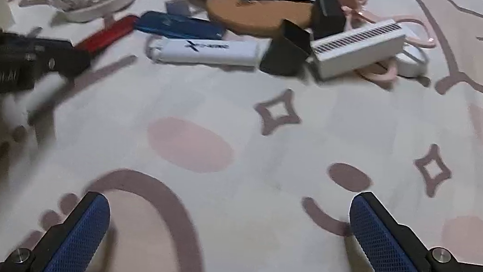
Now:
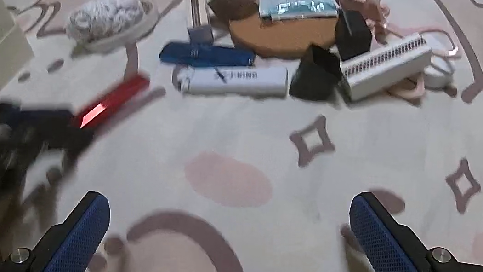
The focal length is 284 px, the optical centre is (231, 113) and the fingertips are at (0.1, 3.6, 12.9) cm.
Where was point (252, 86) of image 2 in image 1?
[222, 57]
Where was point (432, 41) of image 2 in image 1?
[406, 29]
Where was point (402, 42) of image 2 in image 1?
[376, 26]
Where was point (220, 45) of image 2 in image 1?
[195, 18]
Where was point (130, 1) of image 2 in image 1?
out of view
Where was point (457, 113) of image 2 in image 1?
[428, 101]
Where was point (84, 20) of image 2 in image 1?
out of view
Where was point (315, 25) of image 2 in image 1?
[291, 6]
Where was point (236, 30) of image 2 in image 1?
[212, 7]
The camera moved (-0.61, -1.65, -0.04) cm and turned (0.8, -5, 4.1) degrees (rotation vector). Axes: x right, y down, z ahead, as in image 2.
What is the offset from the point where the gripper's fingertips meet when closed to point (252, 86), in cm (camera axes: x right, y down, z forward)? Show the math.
In image 1: (222, 57)
Lens distortion: small
Without the rotation = (222, 57) rotated by (-0.8, 5, -4.1) degrees = (243, 61)
Disparity in y = 61 - 86 = -25 px
Pixels from centre = 61 - 113 = -52 px
Depth = (focal length * move down - pixels from centre * move ahead) / disparity = (284 * (-1.65) - (-52) * (-0.04)) / (-25) = (-468.6 - 2.08) / (-25) = -470.68 / (-25) = 18.8 cm
Right of the camera = (x - centre x) * depth / focal length = (252 - 231) * 18.8 / 284 = 1.4 cm
Down from the camera = (y - centre y) * depth / focal length = (86 - 113) * 18.8 / 284 = -1.8 cm
From the fingertips = (right, down, depth) - fingertips = (1.4, -1.8, 18.8) - (0.1, 3.6, 12.9) = (1.3, -5.4, 5.9) cm
Is that point where the fingertips would close? no
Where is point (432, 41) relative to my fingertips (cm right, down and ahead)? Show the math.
In image 1: (406, 29)
Lens distortion: too large to triangulate
Depth ~ 16.2 cm
Right of the camera ~ 14.4 cm
Down from the camera ~ -5.1 cm
From the fingertips = (right, down, depth) - fingertips = (14.4, -5.1, 16.2) - (0.1, 3.6, 12.9) = (14.3, -8.7, 3.3) cm
Is that point where the fingertips would close? no
